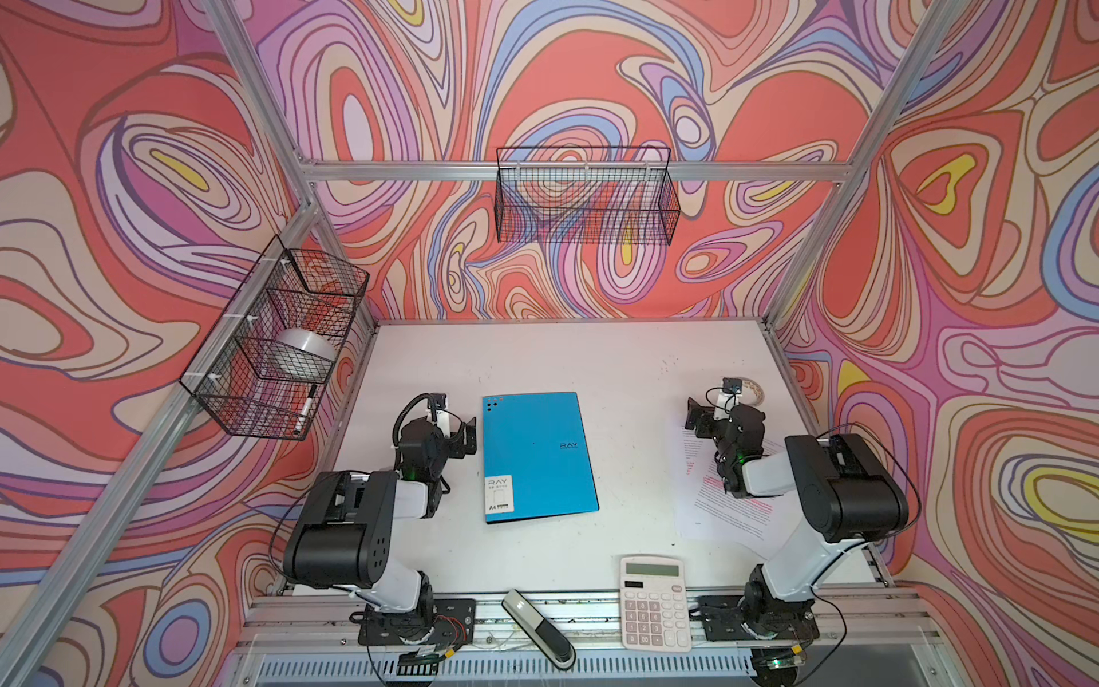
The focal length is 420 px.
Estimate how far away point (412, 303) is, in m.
1.224
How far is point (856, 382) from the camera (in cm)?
92.9
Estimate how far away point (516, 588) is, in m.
0.777
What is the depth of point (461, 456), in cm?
87.3
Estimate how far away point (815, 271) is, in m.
1.084
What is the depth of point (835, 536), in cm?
49.6
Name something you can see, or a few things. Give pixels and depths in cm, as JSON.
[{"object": "grey black stapler", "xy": [513, 601], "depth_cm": 75.3}, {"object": "white desk calculator", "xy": [653, 597], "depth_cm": 75.4}]
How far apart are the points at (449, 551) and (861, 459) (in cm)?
71.1
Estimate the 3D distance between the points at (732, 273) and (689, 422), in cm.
49.5
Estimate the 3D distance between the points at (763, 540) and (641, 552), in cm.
24.6
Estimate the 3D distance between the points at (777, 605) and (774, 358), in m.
0.711
